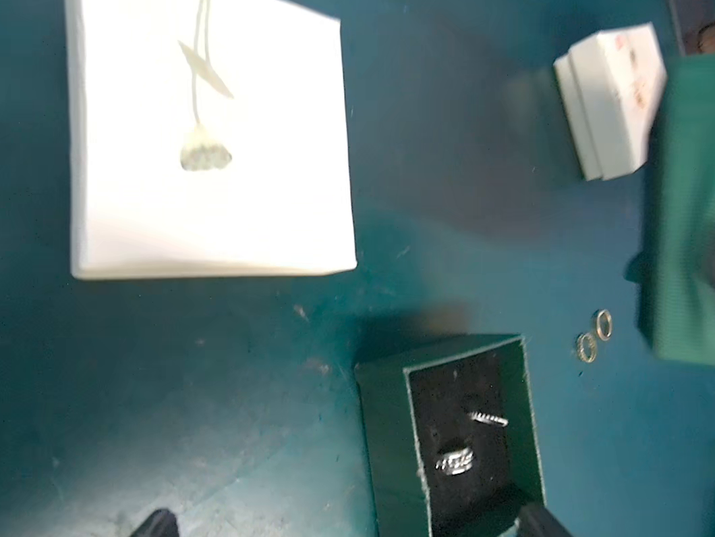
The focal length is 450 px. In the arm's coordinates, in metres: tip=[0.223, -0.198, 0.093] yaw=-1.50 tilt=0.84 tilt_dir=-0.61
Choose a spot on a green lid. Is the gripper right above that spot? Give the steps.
Green lid: at (691, 211)
Spot straight below the gripper: (215, 427)
Error right in the image ≈ 0.091 m
Error up in the image ≈ 0.064 m
Image right, in the arm's axes = (cos(yaw), sin(yaw)) = (cos(-1.50), sin(-1.50)) = (0.071, -0.997)
Image up, in the arm's axes = (-sin(yaw), cos(yaw)) = (0.997, 0.071)
Move = error right × image right + error up × image up = 0.091 × (0.071, -0.997) + 0.064 × (0.997, 0.071) = (0.070, -0.086) m
New position = tip + move = (0.223, -0.198) + (0.070, -0.086) = (0.293, -0.284) m
Distance to move = √(0.070² + (-0.086)²) = 0.111 m
Lined up (within 0.02 m)? 0.111 ≥ 0.02, so no
